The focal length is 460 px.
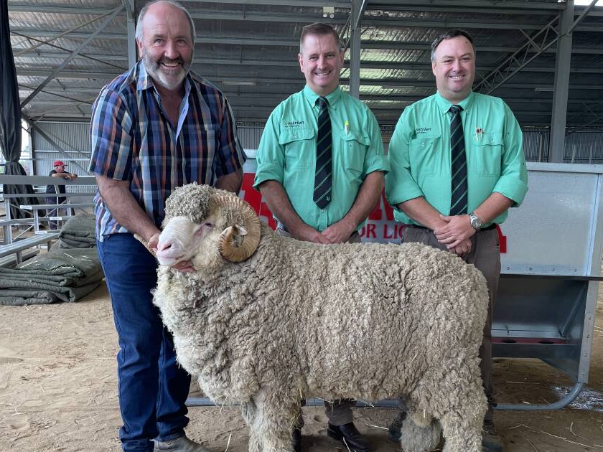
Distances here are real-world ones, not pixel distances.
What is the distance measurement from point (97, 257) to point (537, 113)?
23.1m

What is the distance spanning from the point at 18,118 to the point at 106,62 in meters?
6.76

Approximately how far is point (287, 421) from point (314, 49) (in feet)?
6.45

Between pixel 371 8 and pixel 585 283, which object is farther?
pixel 371 8

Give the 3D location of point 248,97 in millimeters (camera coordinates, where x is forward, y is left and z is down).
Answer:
(20680, 2356, -5747)

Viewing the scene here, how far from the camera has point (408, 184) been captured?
2.67 m

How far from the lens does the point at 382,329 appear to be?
2.24m

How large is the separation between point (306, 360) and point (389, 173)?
1.21 m

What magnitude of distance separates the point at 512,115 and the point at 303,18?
35.5 ft

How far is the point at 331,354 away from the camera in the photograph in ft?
7.34

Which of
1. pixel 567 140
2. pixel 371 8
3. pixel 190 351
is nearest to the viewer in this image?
pixel 190 351

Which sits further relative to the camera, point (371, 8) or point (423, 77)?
point (423, 77)

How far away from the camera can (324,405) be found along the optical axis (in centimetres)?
306

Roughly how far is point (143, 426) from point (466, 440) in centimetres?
169

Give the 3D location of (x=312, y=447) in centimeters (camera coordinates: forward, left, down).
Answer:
(295, -7, 141)

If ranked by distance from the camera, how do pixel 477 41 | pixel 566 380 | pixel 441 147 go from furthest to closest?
pixel 477 41
pixel 566 380
pixel 441 147

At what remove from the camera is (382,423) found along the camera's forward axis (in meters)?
3.29

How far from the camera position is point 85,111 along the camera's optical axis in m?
23.1

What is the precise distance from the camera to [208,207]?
2102 millimetres

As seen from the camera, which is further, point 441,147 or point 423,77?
point 423,77

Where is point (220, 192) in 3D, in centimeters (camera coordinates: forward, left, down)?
(219, 38, -16)

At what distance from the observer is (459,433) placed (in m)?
2.35

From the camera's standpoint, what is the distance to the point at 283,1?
1142 cm
